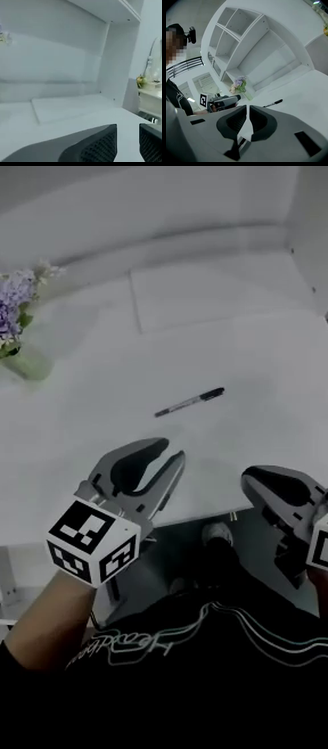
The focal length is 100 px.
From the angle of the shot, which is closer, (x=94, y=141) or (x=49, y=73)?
(x=94, y=141)

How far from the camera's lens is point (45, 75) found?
55.7cm

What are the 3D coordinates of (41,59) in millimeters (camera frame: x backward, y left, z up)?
(-528, 199, 99)

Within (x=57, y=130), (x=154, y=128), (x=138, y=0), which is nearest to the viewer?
(x=154, y=128)

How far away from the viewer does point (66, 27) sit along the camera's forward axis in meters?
0.538

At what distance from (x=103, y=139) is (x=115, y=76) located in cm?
55.1

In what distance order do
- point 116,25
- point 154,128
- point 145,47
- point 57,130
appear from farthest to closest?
1. point 145,47
2. point 116,25
3. point 57,130
4. point 154,128

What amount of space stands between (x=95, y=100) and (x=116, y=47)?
354mm

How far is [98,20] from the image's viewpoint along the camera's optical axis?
0.607 metres

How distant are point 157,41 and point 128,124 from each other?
1.351 meters

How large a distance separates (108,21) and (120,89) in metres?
0.456

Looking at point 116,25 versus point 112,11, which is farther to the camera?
point 116,25

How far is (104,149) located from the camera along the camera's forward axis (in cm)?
8.8

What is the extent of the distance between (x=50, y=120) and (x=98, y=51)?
0.505 meters

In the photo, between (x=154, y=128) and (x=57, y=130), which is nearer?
(x=154, y=128)

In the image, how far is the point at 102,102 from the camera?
0.593 meters

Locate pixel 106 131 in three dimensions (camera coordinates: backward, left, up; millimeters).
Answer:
(-94, -22, -51)

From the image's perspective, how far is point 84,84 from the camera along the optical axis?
68.3cm

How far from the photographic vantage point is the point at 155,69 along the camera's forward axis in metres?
1.248

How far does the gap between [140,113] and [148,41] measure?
0.929 m

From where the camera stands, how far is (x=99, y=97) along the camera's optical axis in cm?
66.9

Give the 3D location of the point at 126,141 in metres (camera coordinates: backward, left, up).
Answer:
(-0.296, -0.138, -0.213)

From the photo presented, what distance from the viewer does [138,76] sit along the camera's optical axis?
1077mm
